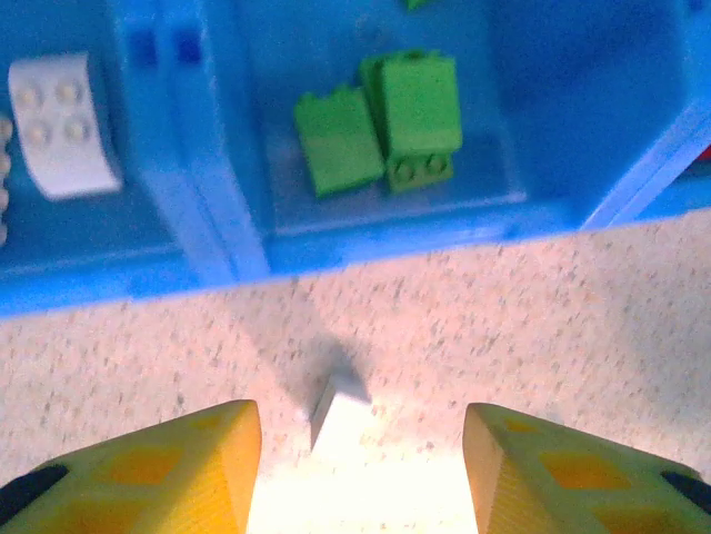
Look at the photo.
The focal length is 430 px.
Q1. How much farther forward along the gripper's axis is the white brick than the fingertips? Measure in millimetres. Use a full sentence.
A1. Along the tool axis, the white brick sits beyond the tool tip by 124 millimetres.

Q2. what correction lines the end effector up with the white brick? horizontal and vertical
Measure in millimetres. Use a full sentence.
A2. In the plane normal to the approach direction, the tool must move to align with the white brick by 131 millimetres to the left and 44 millimetres up.

